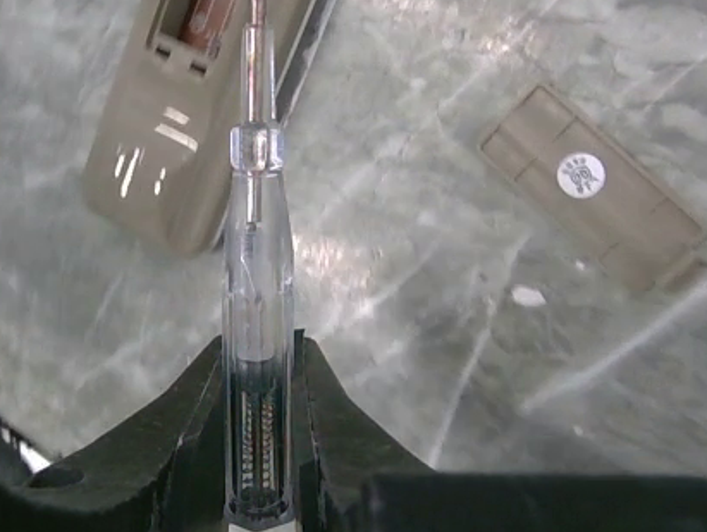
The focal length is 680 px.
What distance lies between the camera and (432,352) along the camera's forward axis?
197 millimetres

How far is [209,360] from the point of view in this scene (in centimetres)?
12.4

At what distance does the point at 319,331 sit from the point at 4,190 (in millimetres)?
132

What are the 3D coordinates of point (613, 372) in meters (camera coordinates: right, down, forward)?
(0.067, 0.028, 0.183)

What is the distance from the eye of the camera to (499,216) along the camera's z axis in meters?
0.187

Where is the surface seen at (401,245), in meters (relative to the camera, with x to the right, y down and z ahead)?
(0.013, -0.006, 0.196)

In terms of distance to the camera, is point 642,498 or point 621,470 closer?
point 642,498

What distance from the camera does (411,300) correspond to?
0.197 meters

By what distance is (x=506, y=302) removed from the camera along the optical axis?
0.189 metres

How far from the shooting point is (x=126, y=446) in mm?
84

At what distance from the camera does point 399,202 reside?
0.195m

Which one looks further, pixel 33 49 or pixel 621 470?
pixel 33 49

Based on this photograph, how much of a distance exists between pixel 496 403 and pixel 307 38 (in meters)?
0.118

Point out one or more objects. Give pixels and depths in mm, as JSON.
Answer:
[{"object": "screwdriver", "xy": [253, 296], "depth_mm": 124}, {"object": "remote control", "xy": [157, 116], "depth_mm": 192}]

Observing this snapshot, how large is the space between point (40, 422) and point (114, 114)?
12.5cm

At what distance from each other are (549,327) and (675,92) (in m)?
0.066

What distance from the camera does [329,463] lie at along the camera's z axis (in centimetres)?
8.0

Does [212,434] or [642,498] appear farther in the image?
[212,434]
